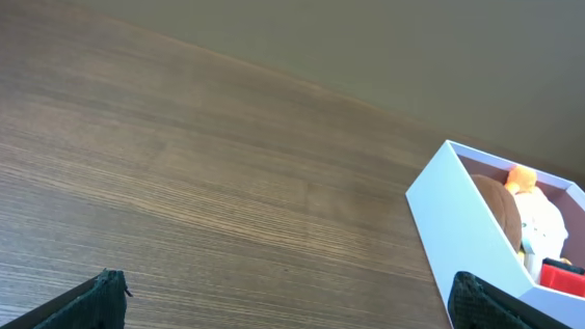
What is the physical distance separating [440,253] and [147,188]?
0.971 feet

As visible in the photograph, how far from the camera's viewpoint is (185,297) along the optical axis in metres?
0.244

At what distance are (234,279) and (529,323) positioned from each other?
23.1cm

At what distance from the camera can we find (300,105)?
0.536 m

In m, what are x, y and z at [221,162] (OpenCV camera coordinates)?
(-0.078, -0.002, 0.372)

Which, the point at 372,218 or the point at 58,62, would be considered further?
the point at 58,62

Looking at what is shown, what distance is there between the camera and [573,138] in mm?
701

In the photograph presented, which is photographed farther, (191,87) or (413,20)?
(413,20)

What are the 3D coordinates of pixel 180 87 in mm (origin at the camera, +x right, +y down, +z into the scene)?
(-153, -105, 460)

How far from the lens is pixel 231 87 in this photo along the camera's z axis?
1.660 ft

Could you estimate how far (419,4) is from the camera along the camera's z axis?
0.544m

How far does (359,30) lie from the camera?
56.7cm

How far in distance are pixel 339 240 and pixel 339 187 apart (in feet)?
0.275

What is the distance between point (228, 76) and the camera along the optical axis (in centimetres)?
53.0

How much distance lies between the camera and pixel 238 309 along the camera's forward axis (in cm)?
25.0

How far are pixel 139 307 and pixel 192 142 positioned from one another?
19.6 cm

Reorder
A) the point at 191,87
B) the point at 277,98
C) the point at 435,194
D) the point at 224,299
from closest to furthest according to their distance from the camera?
1. the point at 224,299
2. the point at 435,194
3. the point at 191,87
4. the point at 277,98

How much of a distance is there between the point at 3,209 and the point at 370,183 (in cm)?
36.8

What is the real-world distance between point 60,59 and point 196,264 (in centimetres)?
33.6

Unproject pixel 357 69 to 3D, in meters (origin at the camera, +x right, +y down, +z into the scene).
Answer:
(0.117, -0.171, 0.607)

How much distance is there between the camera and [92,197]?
0.282m

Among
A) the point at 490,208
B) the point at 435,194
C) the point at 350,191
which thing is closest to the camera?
the point at 490,208

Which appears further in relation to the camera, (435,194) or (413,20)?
(413,20)
